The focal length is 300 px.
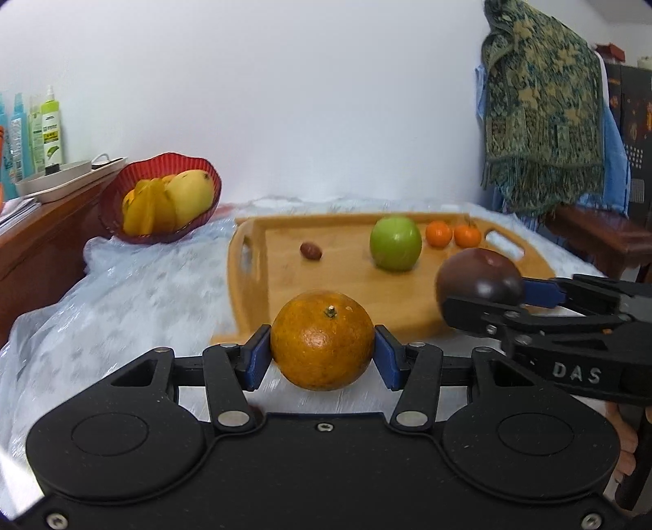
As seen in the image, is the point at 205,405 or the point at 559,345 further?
the point at 205,405

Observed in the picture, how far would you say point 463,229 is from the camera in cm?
38.2

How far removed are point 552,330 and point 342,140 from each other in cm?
65.6

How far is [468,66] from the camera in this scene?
0.639 metres

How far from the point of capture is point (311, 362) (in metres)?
0.119

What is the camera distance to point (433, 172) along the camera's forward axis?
0.761 metres

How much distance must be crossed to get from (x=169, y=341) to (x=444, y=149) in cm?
77.3

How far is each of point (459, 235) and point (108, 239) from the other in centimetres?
52.0

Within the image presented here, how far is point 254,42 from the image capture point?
53.7 centimetres

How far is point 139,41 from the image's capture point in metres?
0.465

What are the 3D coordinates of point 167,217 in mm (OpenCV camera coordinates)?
(-225, -57, 395)

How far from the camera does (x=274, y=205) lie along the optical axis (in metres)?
0.610

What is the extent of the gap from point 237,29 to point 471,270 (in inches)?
26.63

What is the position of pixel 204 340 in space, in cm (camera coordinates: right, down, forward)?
(-10.1, 7.1, 23.6)

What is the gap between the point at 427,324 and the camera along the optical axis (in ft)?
0.733

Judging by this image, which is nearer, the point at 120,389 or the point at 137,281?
the point at 120,389

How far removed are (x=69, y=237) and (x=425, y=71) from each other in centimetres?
83.0

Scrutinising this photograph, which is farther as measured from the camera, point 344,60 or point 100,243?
point 344,60

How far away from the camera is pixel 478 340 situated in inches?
9.27

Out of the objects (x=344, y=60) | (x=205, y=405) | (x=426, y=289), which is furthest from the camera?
(x=344, y=60)

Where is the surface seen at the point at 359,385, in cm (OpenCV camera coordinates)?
(2.5, 9.2, 20.1)

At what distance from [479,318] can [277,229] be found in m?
0.320

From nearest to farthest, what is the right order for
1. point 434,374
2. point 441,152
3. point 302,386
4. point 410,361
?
point 434,374, point 410,361, point 302,386, point 441,152
